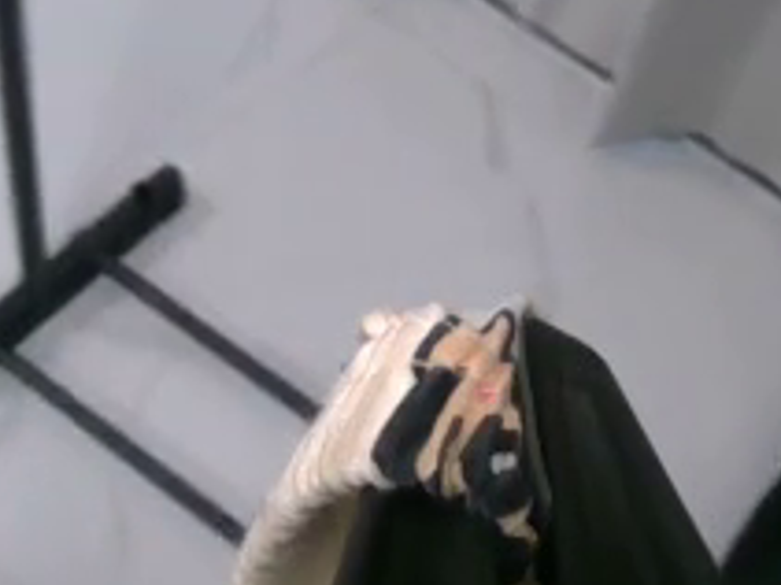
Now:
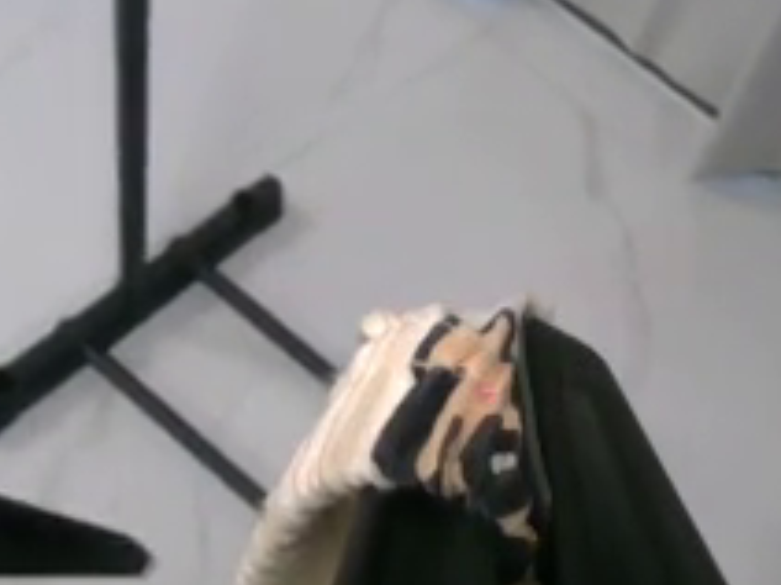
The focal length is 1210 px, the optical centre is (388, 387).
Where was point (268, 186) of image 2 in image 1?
[167, 176]
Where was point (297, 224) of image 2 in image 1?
[200, 211]
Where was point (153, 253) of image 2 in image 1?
[54, 248]
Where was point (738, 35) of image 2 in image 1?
[627, 0]
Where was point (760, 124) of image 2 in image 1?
[653, 86]
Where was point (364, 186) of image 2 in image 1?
[266, 170]
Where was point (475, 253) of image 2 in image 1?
[387, 232]
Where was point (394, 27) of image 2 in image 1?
[288, 10]
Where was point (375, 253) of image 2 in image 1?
[280, 236]
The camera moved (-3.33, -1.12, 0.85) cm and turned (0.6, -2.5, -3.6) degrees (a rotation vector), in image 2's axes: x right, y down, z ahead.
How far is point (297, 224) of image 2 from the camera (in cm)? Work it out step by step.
Match in image 1: (200, 211)
Lens distortion: small
Corrected for the turn = (200, 211) rotated by (-0.6, 2.5, 3.6) degrees = (265, 215)
Shift in x = 265 − 297 = -32 px
Pixels from centre = 265 − 388 = -123 px
Depth = (focal length × move right − pixels from centre × move ahead) ÷ shift = (1210 × (-3.33) − (-123) × 0.85) ÷ (-32) = (-4029.3 − (-104.55)) ÷ (-32) = -3924.75 ÷ (-32) = 122.6 cm
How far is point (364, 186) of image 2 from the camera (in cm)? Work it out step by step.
Match in image 1: (266, 170)
Lens distortion: small
Corrected for the turn = (266, 170) rotated by (-0.6, 2.5, 3.6) degrees = (333, 178)
Shift in x = 333 − 364 = -31 px
Pixels from centre = 333 − 388 = -55 px
Depth = (focal length × move right − pixels from centre × move ahead) ÷ shift = (1210 × (-3.33) − (-55) × 0.85) ÷ (-31) = (-4029.3 − (-46.75)) ÷ (-31) = -3982.55 ÷ (-31) = 128.5 cm
